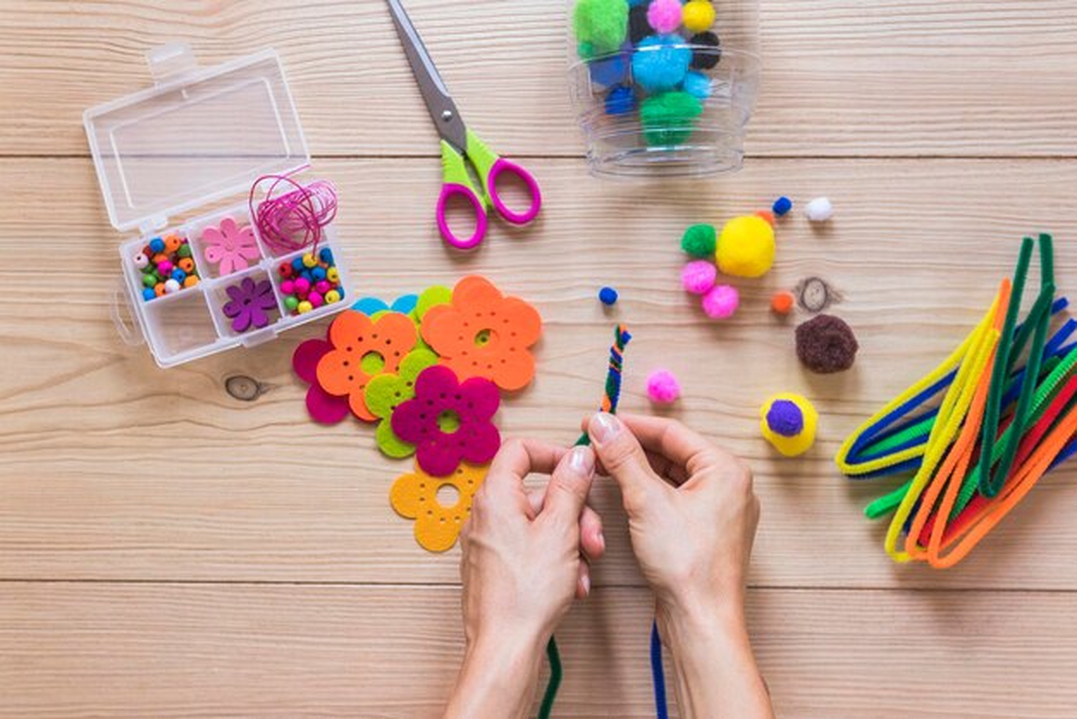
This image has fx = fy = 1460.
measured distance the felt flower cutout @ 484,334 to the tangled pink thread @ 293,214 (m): 0.136
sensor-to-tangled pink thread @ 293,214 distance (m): 0.874
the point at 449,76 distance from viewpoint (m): 0.893
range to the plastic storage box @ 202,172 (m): 0.894
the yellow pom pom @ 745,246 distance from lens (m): 0.867
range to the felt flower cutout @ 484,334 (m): 0.893
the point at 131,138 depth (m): 0.891
